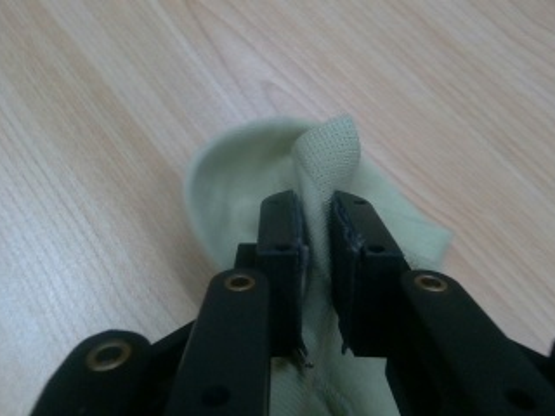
> How far are point 271,49 and point 479,158 from each other, in mm?
89
> How far are point 288,260 and point 292,96 from each other, in mm?
81
> How far are point 137,184 and point 115,200 from each other, in mm?
8
> Which of point 292,96 and point 115,200 is the camera farther from?
point 292,96
> Distance of point 288,260 from camera < 100 millimeters? Answer yes or no.
Yes
> What's the z-distance of point 271,49 from the camera, in mm?
145
> Is point 137,184 in front of point 287,219, as seen from the camera? Answer yes or no.
No
